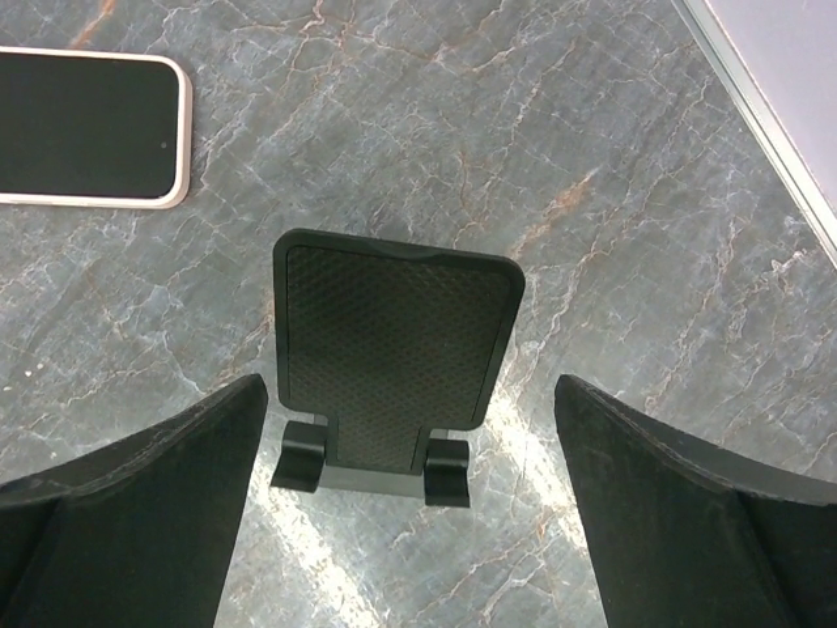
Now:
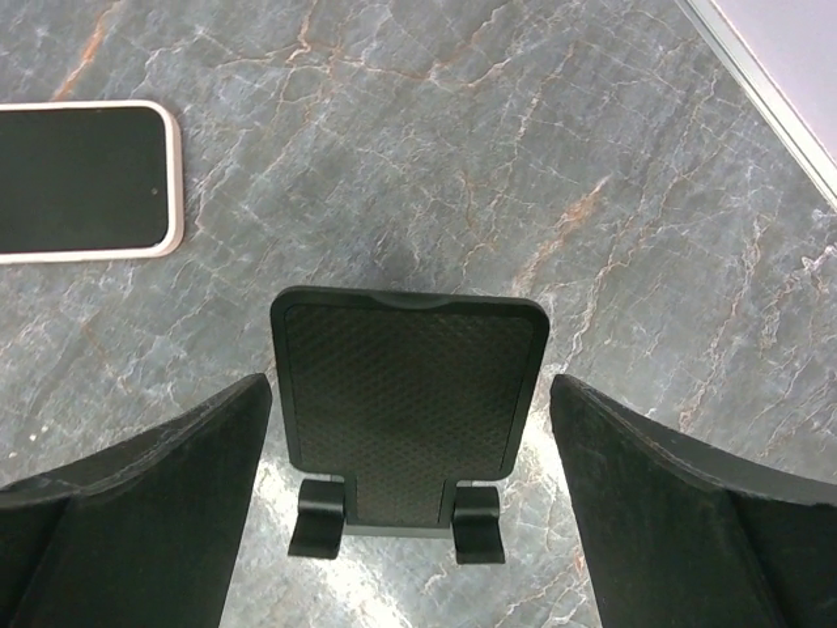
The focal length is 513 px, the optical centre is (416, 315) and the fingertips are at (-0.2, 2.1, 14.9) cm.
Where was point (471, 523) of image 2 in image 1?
[441, 472]
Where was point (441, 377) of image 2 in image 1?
[424, 325]
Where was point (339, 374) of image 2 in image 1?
[331, 315]
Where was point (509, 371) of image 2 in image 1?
[486, 324]
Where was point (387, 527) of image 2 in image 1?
[363, 471]
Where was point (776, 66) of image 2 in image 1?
[767, 81]
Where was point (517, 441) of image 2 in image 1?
[488, 393]
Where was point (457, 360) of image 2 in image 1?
[439, 310]
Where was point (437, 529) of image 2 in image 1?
[409, 475]
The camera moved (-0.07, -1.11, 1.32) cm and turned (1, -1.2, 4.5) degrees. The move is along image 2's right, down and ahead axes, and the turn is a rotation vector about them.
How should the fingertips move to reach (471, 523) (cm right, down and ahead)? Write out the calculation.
Match in image 1: (441, 472)
Lens distortion: small
With the camera's turn undone = (441, 472) rotated by (-1, 1.2, -4.5) degrees = (465, 479)
Disparity in y = 479 - 523 = -44 px
Pixels from centre = 479 - 315 = 164 px
Depth = (focal length · move down - pixels from centre · move ahead) / disparity = (513 · (-1.11) - 164 · 1.32) / (-44) = (-569.43 - 216.48) / (-44) = -785.91 / (-44) = 17.9 cm
Right of the camera = (x - centre x) · depth / focal length = (471 - 416) · 17.9 / 513 = 1.9 cm
Down from the camera = (y - centre y) · depth / focal length = (523 - 315) · 17.9 / 513 = 7.3 cm
Offset = (right, down, depth) - fingertips = (1.9, 7.3, 17.9) - (-0.2, 2.1, 14.9) = (2.1, 5.2, 3.0) cm
Would closing now pinch that exact spot? no
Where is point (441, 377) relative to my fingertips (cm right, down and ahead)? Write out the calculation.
Match in image 1: (424, 325)
Lens distortion: small
With the camera's turn undone = (424, 325) rotated by (-1, 1.2, -4.5) degrees = (436, 333)
Disparity in y = 333 - 377 = -44 px
Pixels from centre = 333 - 315 = 18 px
Depth = (focal length · move down - pixels from centre · move ahead) / disparity = (513 · (-1.11) - 18 · 1.32) / (-44) = (-569.43 - 23.76) / (-44) = -593.19 / (-44) = 13.5 cm
Right of the camera = (x - centre x) · depth / focal length = (441 - 416) · 13.5 / 513 = 0.7 cm
Down from the camera = (y - centre y) · depth / focal length = (377 - 315) · 13.5 / 513 = 1.6 cm
Offset = (right, down, depth) - fingertips = (0.7, 1.6, 13.5) - (-0.2, 2.1, 14.9) = (0.9, -0.5, -1.4) cm
Would closing now pinch that exact spot? maybe
